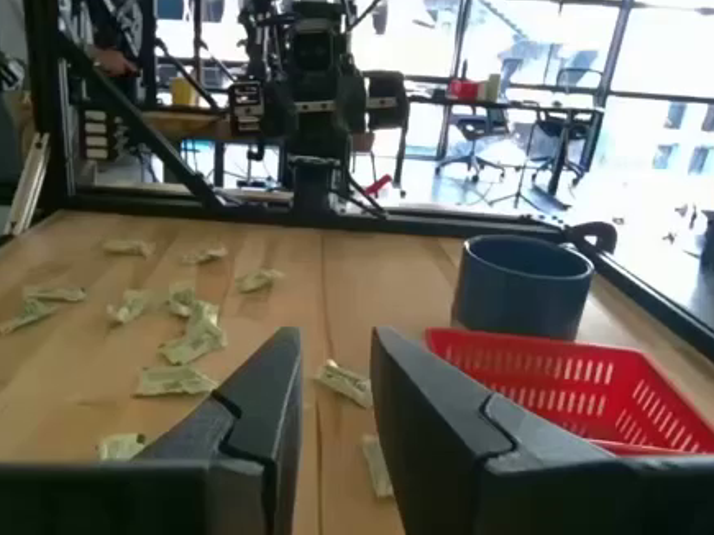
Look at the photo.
How far into the scene is the spot at [283, 137], counting from the camera? In centimeters, please. Digits only.
55.6
Tell me the distance from the viewpoint to the spot at [329, 294]. In centimeters, please. Digits only.
55.5
camera to the spot at [440, 122] distance pls
In centimeters, please. Digits only.
431.9
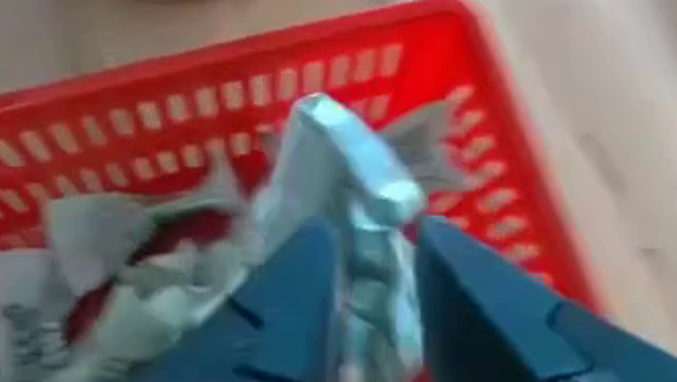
How far into the scene is the spot at [255, 142], counting from the camera? In centimeters, please. Digits only.
18.8
Tell me the distance from the viewpoint to the spot at [559, 128]. In centimeters, please. Digits only.
21.9
camera to the spot at [655, 335] distance pls
In centimeters, please. Digits only.
20.4
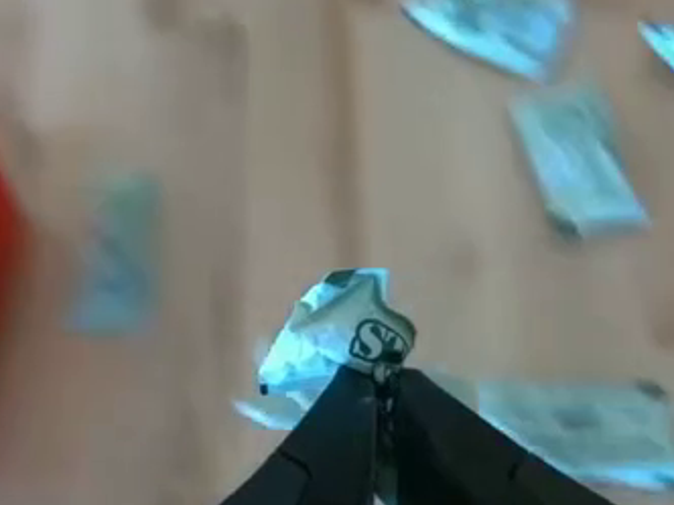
How far into the scene is the spot at [463, 63], counting from the camera? In centimeters, please. Digits only.
24.9
Tell me the distance from the viewpoint to the spot at [569, 128]. In centimeters, please. Digits only.
22.8
camera to the spot at [445, 252] distance pls
In centimeters, please. Digits only.
22.0
